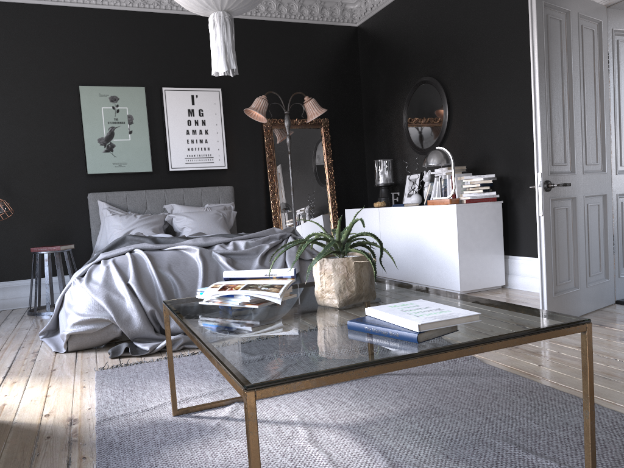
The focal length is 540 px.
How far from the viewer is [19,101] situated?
20.6 ft

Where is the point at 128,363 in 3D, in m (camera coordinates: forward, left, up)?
(3.58, 1.21, -0.79)

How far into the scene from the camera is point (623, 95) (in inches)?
175

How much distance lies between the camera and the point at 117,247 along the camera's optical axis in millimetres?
4829

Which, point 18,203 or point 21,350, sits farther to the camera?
point 18,203

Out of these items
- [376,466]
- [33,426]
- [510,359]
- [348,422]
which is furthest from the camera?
[510,359]

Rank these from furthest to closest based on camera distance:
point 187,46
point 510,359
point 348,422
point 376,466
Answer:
point 187,46 → point 510,359 → point 348,422 → point 376,466

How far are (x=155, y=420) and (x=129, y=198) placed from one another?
4.56 meters

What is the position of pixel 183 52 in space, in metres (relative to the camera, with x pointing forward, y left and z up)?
(6.96, 1.65, 2.48)

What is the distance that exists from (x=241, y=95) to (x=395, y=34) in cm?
218

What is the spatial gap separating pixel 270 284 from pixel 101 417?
119cm

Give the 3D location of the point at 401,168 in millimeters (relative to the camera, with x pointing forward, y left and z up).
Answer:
(7165, -1184, 1012)

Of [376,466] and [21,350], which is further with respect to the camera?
[21,350]

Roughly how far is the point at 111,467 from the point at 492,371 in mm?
1945

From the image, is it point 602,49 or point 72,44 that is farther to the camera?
point 72,44

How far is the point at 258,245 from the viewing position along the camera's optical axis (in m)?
4.67

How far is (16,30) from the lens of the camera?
6230 mm

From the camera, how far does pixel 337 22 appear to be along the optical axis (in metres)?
7.73

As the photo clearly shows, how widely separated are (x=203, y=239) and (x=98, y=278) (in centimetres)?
102

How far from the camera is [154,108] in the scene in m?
6.85

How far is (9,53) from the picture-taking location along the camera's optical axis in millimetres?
6211

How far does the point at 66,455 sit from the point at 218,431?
0.63 m

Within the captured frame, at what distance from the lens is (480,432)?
2181mm
